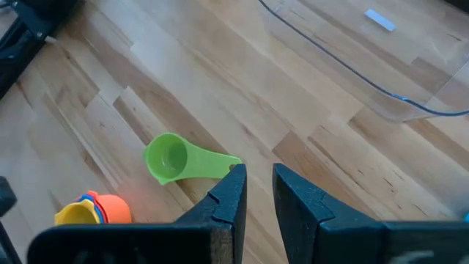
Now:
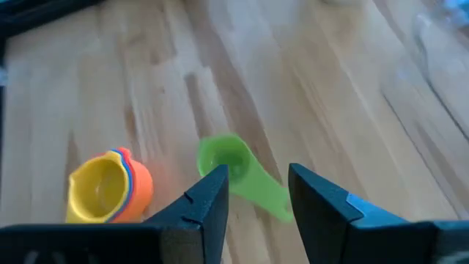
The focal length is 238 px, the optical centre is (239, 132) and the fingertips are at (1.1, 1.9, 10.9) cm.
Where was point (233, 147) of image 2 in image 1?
[172, 142]
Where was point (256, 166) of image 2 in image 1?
[197, 150]
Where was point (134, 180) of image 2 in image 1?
[106, 217]
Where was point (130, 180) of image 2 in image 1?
[101, 218]
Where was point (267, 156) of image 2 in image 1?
[204, 135]
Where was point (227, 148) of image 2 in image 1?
[169, 145]
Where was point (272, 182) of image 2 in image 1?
[217, 156]
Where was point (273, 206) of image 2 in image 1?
[222, 173]
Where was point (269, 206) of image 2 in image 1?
[219, 174]
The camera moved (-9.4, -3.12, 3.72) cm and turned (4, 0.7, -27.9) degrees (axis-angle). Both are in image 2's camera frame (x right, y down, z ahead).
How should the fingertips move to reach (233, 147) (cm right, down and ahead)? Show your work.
Match in image 1: (172, 142)
Lens distortion: small
With the camera's turn undone = (172, 142) rotated by (-4, -0.7, 27.9) degrees = (168, 125)
Parallax in x = 168 - 233 = -65 px
Pixels from centre = 168 - 239 = -71 px
Depth = (focal length * move right - pixels from centre * move ahead) / parallax = (238 * (-9.4) - (-71) * 3.72) / (-65) = (-2237.2 - (-264.12)) / (-65) = -1973.08 / (-65) = 30.4 cm
Right of the camera = (x - centre x) * depth / focal length = (233 - 239) * 30.4 / 238 = -0.8 cm
Down from the camera = (y - centre y) * depth / focal length = (147 - 132) * 30.4 / 238 = 1.9 cm
Offset = (right, down, depth) - fingertips = (-0.8, 1.9, 30.4) - (1.1, 1.9, 10.9) = (-1.9, 0.0, 19.5) cm
Would closing now pinch that exact spot? no
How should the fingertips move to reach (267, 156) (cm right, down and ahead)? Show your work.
Match in image 1: (204, 135)
Lens distortion: small
With the camera's turn undone = (204, 135) rotated by (-4, -0.7, 27.9) degrees = (200, 134)
Parallax in x = 200 - 267 = -67 px
Pixels from centre = 200 - 239 = -39 px
Depth = (focal length * move right - pixels from centre * move ahead) / parallax = (238 * (-9.4) - (-39) * 3.72) / (-67) = (-2237.2 - (-145.08)) / (-67) = -2092.12 / (-67) = 31.2 cm
Right of the camera = (x - centre x) * depth / focal length = (267 - 239) * 31.2 / 238 = 3.7 cm
Down from the camera = (y - centre y) * depth / focal length = (156 - 132) * 31.2 / 238 = 3.1 cm
Offset = (right, down, depth) - fingertips = (3.7, 3.1, 31.2) - (1.1, 1.9, 10.9) = (2.6, 1.2, 20.3) cm
Would closing now pinch that exact spot? no
